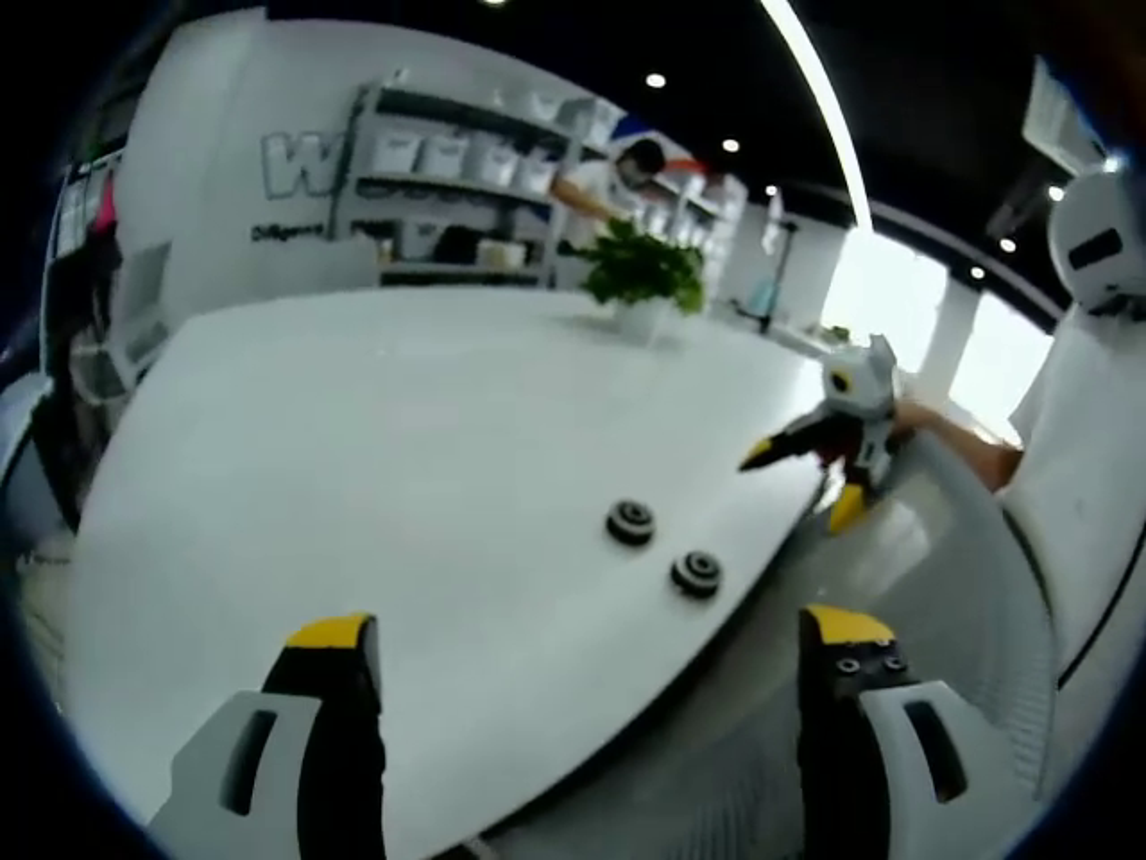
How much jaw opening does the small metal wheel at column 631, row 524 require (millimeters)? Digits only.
41

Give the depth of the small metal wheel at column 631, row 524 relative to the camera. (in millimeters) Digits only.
303

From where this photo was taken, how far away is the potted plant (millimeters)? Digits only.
864

